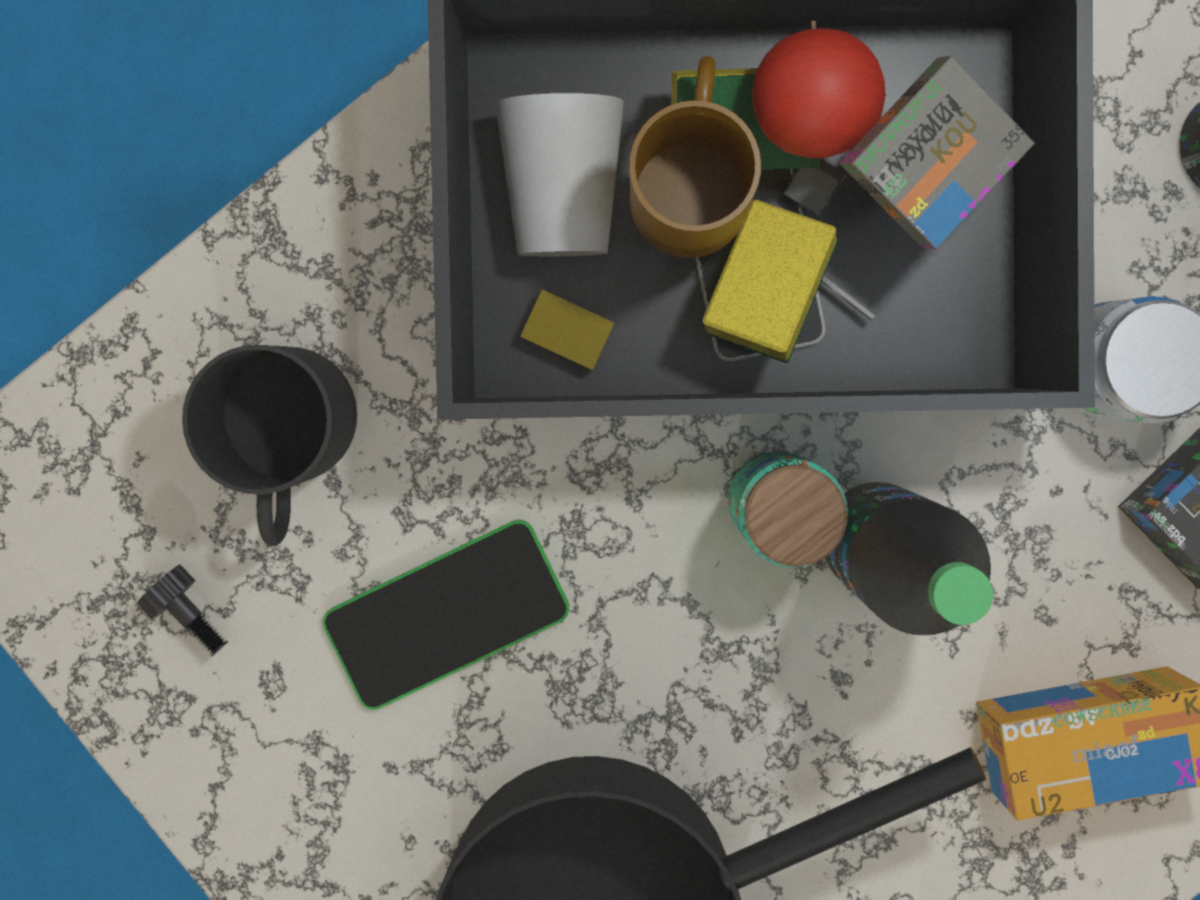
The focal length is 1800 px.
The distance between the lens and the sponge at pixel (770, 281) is 43 inches.
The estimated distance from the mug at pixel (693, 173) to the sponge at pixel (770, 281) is 3 inches.
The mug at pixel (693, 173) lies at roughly 44 inches from the camera.
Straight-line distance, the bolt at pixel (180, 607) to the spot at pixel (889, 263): 21 inches.
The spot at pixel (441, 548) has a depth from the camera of 48 inches.
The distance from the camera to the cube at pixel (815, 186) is 46 inches.
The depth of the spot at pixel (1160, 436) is 48 inches.
